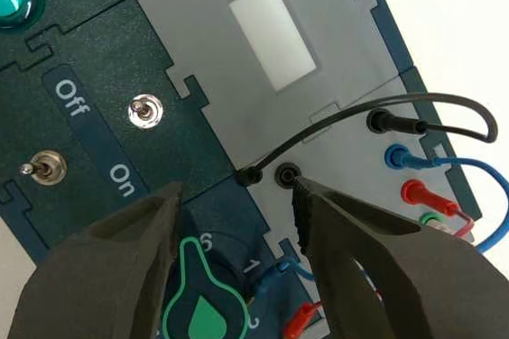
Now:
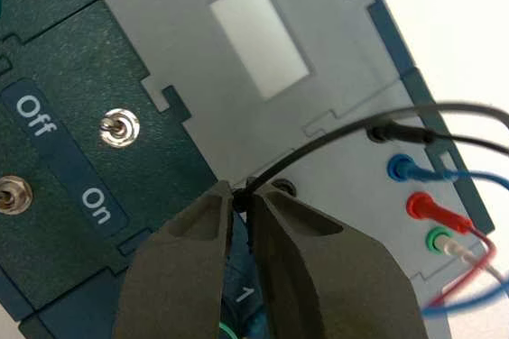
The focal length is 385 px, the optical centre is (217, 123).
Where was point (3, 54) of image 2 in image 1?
[45, 42]
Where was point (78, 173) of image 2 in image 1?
[107, 150]
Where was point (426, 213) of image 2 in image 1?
[418, 198]
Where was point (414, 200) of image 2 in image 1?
[408, 187]
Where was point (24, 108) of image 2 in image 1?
[62, 91]
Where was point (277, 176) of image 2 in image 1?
[282, 157]
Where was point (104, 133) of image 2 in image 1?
[131, 116]
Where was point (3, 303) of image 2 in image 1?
[37, 263]
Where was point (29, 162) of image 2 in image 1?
[64, 139]
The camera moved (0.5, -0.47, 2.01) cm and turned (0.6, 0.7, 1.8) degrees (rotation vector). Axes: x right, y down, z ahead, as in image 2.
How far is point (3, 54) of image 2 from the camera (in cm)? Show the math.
Same point in image 1: (45, 42)
Lens distortion: small
With the camera's turn undone = (45, 42) rotated by (-0.6, -0.7, -1.8) degrees = (37, 51)
Shift in x = 37 - 3 = 34 px
Pixels from centre = 37 - 217 = -180 px
Depth = (focal length * move right - pixels from centre * move ahead) / shift = (385 * 0.5 - (-180) * 2.01) / 34 = (192.5 - (-361.8)) / 34 = 554.3 / 34 = 16.3 cm
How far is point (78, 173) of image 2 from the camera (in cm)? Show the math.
Same point in image 1: (107, 150)
Lens distortion: small
With the camera's turn undone = (107, 150) rotated by (-0.6, -0.7, -1.8) degrees = (103, 158)
Shift in x = 103 - 78 = 25 px
Pixels from centre = 103 - 217 = -114 px
Depth = (focal length * move right - pixels from centre * move ahead) / shift = (385 * 0.5 - (-114) * 2.01) / 25 = (192.5 - (-229.14)) / 25 = 421.64 / 25 = 16.9 cm
